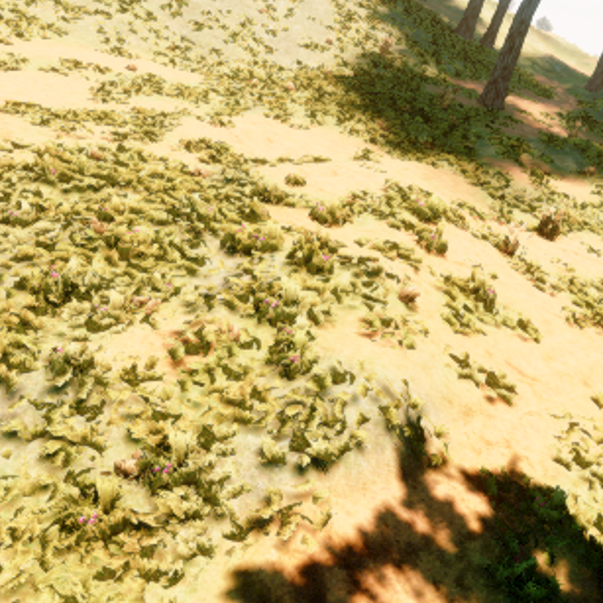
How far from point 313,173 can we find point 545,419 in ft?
26.6

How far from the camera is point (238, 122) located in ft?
58.5

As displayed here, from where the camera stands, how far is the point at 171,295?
9.64 meters

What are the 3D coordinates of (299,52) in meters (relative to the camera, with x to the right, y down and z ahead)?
(0.08, -10.23, 26.31)

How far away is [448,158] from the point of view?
18364 millimetres

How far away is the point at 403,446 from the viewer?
7.20m

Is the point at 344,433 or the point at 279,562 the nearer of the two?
the point at 279,562

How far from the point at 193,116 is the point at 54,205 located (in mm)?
6238

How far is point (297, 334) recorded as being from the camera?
7907 mm

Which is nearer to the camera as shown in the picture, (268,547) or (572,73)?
(268,547)

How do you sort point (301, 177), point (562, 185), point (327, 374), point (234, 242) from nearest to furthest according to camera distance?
point (327, 374)
point (234, 242)
point (301, 177)
point (562, 185)

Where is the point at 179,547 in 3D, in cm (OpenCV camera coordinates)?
(-106, 222, 590)

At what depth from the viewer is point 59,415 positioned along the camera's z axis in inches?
287

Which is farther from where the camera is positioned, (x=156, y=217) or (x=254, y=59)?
(x=254, y=59)

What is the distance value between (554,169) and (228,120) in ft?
35.1

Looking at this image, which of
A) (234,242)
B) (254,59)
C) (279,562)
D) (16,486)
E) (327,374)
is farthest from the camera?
(254,59)

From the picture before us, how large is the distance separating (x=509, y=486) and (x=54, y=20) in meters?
22.4

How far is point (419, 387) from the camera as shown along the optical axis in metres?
7.96

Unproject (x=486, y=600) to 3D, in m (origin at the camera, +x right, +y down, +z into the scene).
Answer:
(1.78, 2.87, 5.78)

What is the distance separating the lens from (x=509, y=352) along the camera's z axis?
9.90m

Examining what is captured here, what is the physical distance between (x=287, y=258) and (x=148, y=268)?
84.0 inches

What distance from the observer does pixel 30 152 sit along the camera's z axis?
45.0 feet

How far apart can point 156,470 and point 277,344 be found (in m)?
2.45
